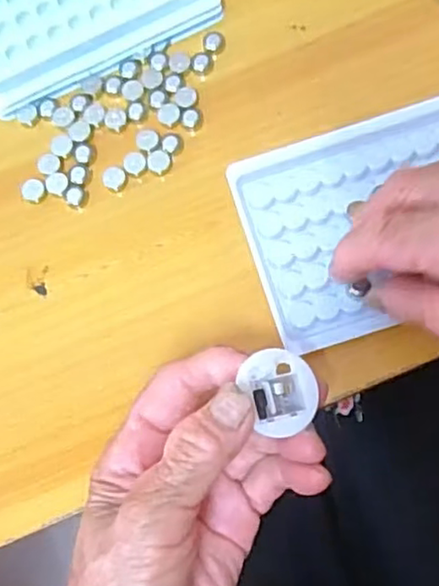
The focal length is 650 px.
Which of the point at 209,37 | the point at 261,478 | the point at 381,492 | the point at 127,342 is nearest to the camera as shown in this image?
the point at 261,478

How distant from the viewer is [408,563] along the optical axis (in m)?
0.371

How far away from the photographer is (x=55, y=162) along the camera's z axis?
0.323m

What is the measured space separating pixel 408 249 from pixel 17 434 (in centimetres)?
19.0

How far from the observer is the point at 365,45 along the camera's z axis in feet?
1.080

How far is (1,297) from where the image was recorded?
31.3 centimetres

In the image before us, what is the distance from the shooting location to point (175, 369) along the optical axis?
10.04 inches

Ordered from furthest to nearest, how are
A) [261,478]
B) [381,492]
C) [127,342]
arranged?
[381,492] → [127,342] → [261,478]

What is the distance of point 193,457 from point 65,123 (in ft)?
0.625

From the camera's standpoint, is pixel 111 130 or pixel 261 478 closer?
pixel 261 478

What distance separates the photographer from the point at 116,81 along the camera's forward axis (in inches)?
13.04

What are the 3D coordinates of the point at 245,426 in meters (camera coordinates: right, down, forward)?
(0.009, 0.048, 0.229)

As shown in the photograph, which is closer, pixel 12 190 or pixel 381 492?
pixel 12 190

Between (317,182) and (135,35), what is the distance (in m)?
0.119

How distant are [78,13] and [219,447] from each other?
0.228 meters

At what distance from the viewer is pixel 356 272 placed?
0.841 feet

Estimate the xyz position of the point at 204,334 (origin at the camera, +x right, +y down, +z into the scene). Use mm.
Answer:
(-7, 19, 298)

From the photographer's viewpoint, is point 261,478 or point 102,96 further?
point 102,96

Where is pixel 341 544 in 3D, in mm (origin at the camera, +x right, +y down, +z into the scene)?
(72, 148, 371)

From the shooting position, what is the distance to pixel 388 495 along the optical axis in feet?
1.249

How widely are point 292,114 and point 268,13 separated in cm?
5.5

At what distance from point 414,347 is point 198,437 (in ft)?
0.380

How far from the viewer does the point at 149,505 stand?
8.56 inches
